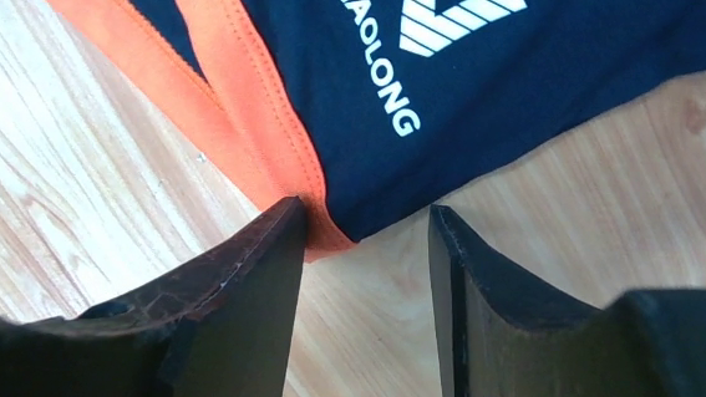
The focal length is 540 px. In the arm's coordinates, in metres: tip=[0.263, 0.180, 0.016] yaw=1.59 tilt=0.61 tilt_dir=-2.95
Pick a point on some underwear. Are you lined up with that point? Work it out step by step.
Underwear: pixel (377, 14)
Going straight down, the gripper lands at: (364, 213)
Offset right in the picture ≈ 0.005 m
Offset up in the picture ≈ 0.054 m
Picture right, in the arm's axes = (cos(yaw), sin(yaw)) = (cos(1.59), sin(1.59)) = (-0.019, 1.000)
Picture up, in the arm's axes = (-sin(yaw), cos(yaw)) = (-1.000, -0.019)
Move = offset right × picture right + offset up × picture up = 0.005 × (-0.019, 1.000) + 0.054 × (-1.000, -0.019) = (-0.054, 0.004) m
Target = tip + move = (0.263, 0.180) + (-0.054, 0.004) = (0.209, 0.184) m
Distance to move = √((-0.054)² + 0.004²) = 0.054 m
Lined up (within 0.02 m)? 0.054 ≥ 0.02, so no
